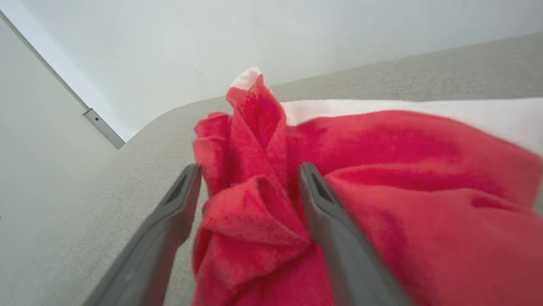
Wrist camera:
In the comparison between point [160, 83] and point [452, 86], the closer to the camera is point [452, 86].
Point [429, 7] lies at roughly 35 centimetres from the camera.
Point [88, 12] sits 62 centimetres from the camera.
In this image, the depth of point [129, 86] is roughly 77 centimetres.
